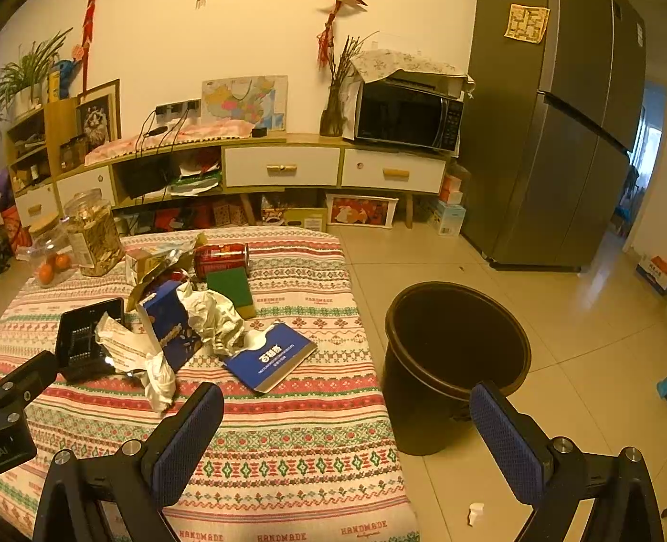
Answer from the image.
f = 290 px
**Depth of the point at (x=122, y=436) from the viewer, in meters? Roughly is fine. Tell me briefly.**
Relative to the camera, the point at (x=122, y=436) sits at a depth of 0.21 meters.

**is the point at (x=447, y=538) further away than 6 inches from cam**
yes

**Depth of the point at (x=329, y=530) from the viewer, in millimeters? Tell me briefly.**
From the lens, the point at (x=329, y=530) is about 170 millimeters away.

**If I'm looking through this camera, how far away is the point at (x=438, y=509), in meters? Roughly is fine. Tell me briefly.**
The range from the camera to the point at (x=438, y=509) is 0.40 meters.

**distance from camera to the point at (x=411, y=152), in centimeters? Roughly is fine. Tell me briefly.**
The camera is separated from the point at (x=411, y=152) by 116 centimeters.

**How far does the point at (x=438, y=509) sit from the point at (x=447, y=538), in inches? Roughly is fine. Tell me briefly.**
From the point at (x=447, y=538) to the point at (x=438, y=509) it is 3 inches.

